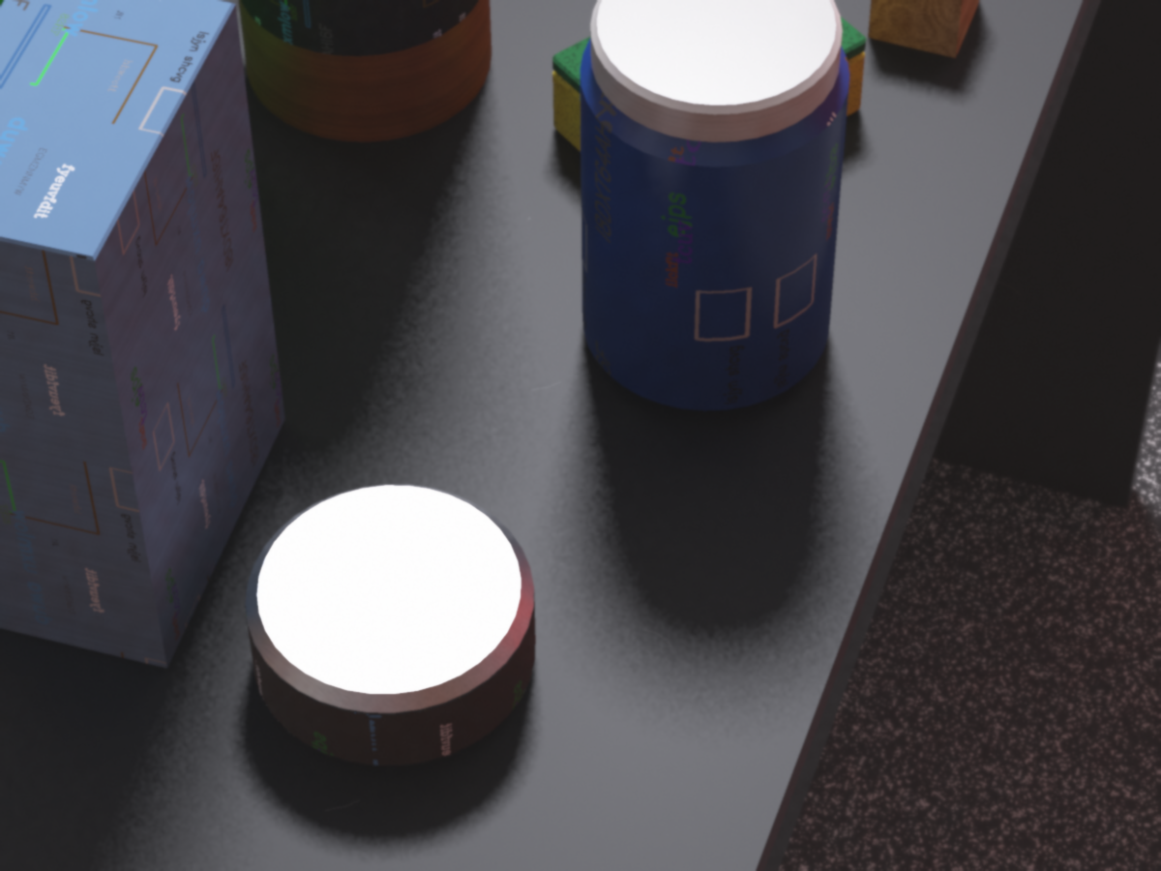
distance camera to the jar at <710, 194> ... 927 millimeters
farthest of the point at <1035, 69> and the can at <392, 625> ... The point at <1035, 69>
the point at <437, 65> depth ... 1076 millimeters
